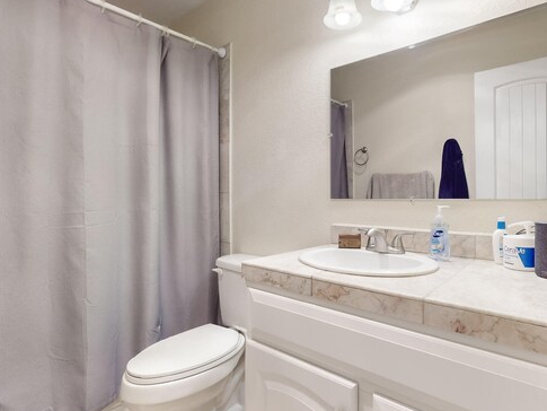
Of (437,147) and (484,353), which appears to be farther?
(437,147)

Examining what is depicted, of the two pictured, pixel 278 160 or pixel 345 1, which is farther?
pixel 278 160

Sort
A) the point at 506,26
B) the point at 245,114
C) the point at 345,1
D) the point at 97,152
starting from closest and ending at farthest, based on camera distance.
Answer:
the point at 506,26 → the point at 345,1 → the point at 97,152 → the point at 245,114

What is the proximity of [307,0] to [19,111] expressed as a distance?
1.35m

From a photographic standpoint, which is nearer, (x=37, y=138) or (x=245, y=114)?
(x=37, y=138)

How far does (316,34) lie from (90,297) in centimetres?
159

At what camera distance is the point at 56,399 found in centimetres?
142

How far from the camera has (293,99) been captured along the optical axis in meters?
1.63

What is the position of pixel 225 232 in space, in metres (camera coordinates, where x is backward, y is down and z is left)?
(-2.01, 0.16, 0.29)

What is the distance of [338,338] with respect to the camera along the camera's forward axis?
2.66 feet

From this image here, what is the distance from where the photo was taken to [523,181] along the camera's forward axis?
989 millimetres

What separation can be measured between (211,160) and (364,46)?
1.07 m

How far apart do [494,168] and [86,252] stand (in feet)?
5.48

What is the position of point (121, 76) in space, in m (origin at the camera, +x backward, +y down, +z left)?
(-1.60, -0.63, 0.73)

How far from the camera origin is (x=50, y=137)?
4.60 ft

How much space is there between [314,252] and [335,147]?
53 cm

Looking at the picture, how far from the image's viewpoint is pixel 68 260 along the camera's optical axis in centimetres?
145

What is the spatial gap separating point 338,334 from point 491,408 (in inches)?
13.4

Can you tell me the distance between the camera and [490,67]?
3.44ft

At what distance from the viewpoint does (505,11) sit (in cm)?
99

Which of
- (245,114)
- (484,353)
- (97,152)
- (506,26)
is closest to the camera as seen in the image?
(484,353)

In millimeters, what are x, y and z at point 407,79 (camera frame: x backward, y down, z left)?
(-1241, -514, -550)

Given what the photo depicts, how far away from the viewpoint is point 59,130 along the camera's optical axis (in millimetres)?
1424
